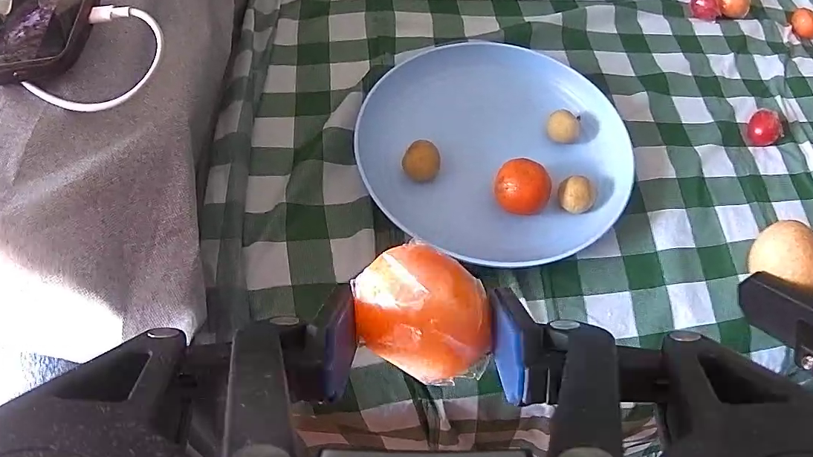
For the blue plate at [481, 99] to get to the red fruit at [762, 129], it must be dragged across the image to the right.
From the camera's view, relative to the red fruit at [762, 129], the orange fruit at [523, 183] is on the left.
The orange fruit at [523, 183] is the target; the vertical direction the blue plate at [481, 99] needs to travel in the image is down.
